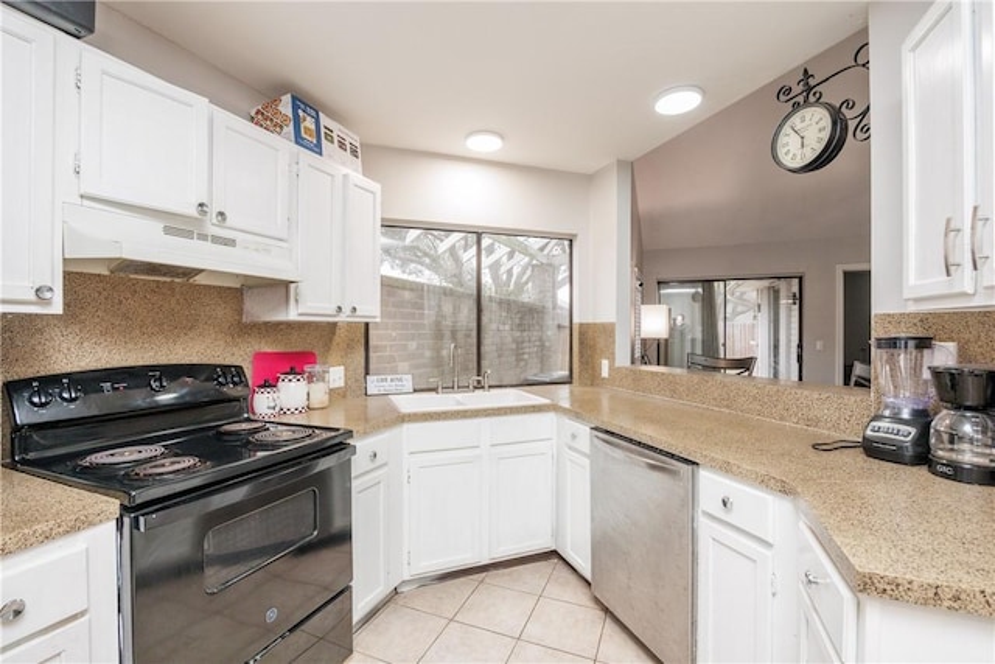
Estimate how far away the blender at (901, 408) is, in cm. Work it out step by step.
Edge pixels: (906, 334), (893, 463)
Actual size ≈ 39.4 cm
Apparent size = sqrt((906 - 893)^2 + (463 - 334)^2) = 130 px
Focal length ≈ 440 px
Distance = focal length * actual size / apparent size = 440 * 39.4 / 130 = 133.4 cm
